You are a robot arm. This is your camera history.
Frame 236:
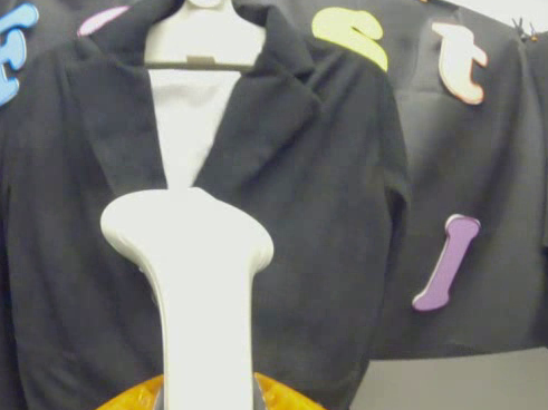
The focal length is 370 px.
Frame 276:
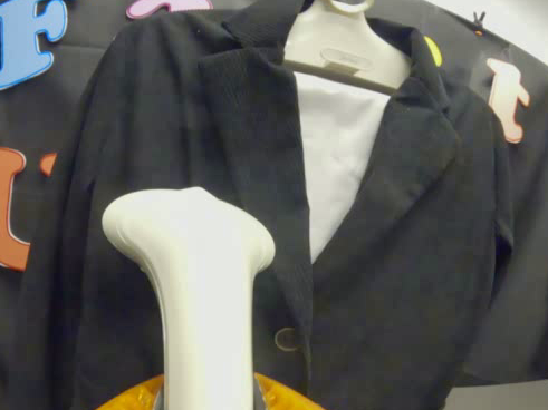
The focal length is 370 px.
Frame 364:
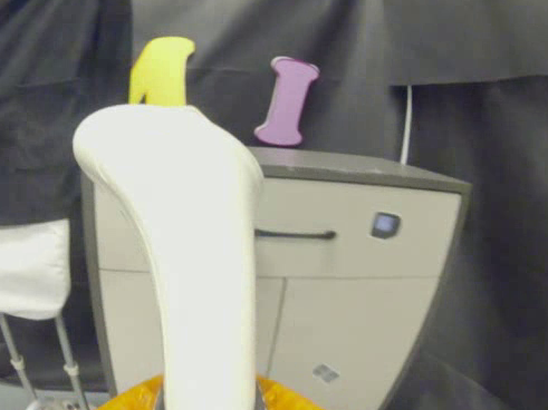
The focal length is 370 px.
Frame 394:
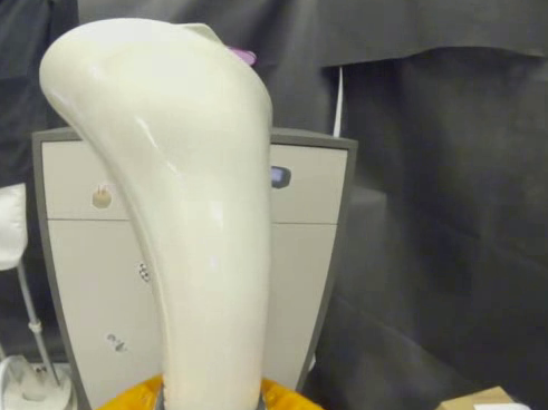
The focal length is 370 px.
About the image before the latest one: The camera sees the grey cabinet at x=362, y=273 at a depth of 49.6 cm.
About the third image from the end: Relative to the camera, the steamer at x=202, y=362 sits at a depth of 10.7 cm.
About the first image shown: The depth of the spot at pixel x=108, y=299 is 28.4 cm.
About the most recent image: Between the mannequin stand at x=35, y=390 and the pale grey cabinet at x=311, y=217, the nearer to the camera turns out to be the pale grey cabinet.
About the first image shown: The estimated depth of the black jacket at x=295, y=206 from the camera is 31.7 cm.
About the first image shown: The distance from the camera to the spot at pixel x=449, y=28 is 82.0 cm.
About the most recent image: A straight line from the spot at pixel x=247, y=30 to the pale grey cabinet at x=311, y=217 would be 83.4 cm long.
